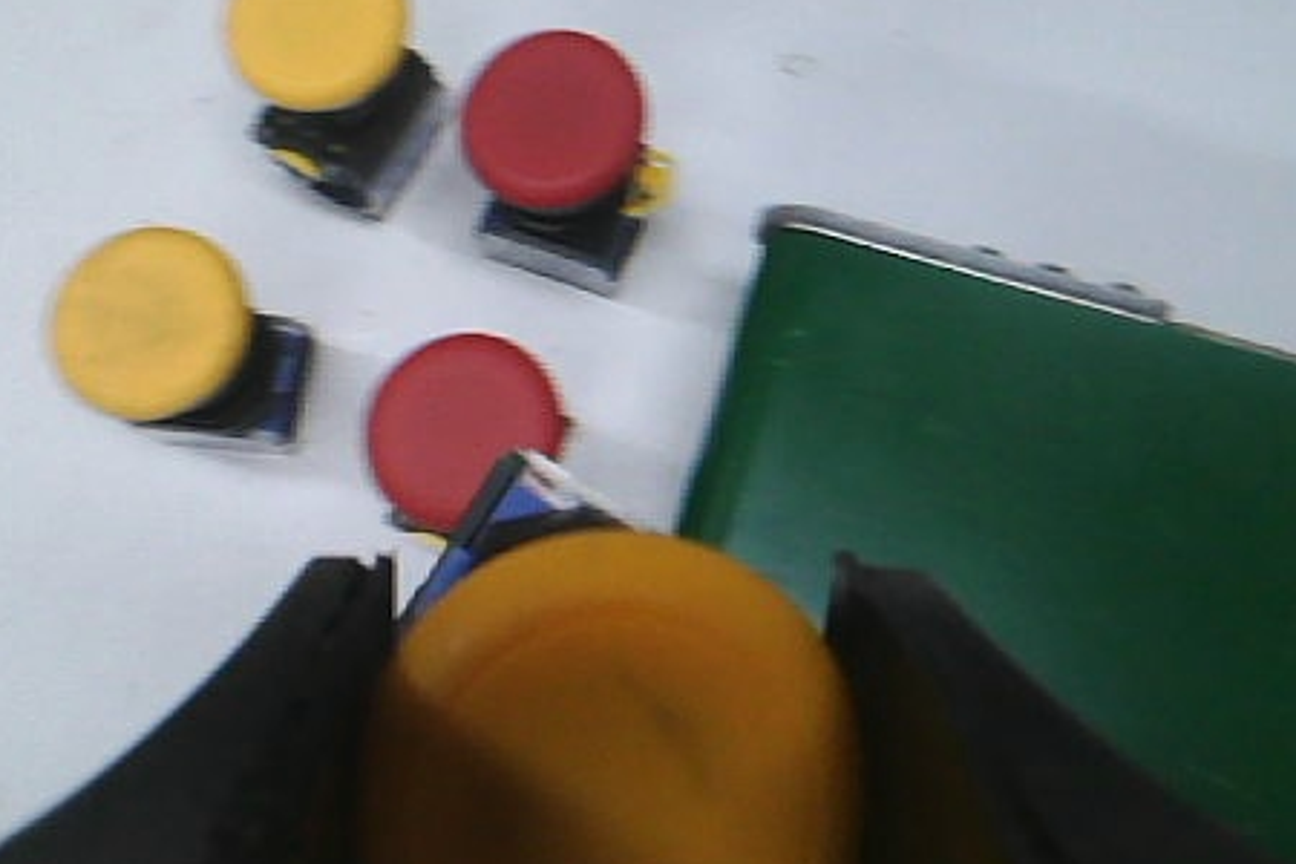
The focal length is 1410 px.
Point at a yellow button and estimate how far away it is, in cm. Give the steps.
Position in the image: (612, 787)
Opposite edges: (364, 796), (856, 796)
Apparent span = 856 - 364 = 492 px
Real span: about 3.6 cm
Distance from the camera = focal length * real span / apparent span = 1410 * 3.6 / 492 = 10.3 cm
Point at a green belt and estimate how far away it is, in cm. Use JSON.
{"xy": [1130, 574], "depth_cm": 26.6}
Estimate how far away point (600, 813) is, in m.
0.100
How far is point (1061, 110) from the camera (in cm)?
36.1
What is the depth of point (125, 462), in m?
0.340
